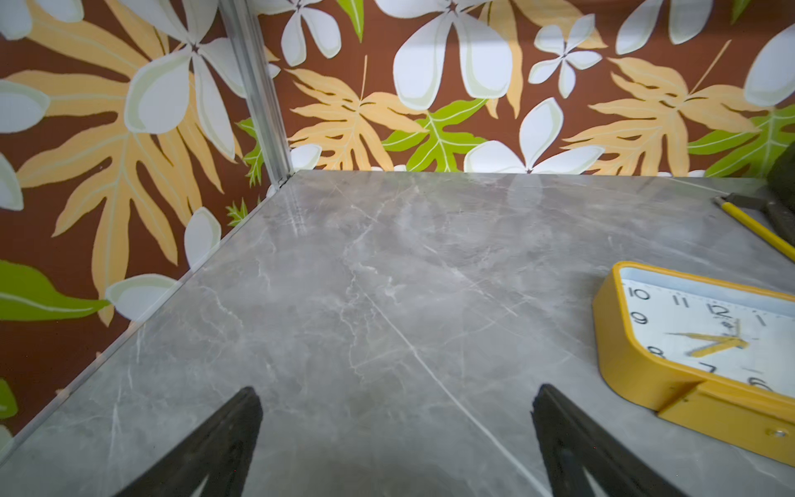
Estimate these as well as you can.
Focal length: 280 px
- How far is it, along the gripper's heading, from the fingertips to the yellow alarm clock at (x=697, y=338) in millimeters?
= 79
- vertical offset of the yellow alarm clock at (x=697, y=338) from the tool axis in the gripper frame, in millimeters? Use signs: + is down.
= 50
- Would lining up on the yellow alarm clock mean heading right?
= yes
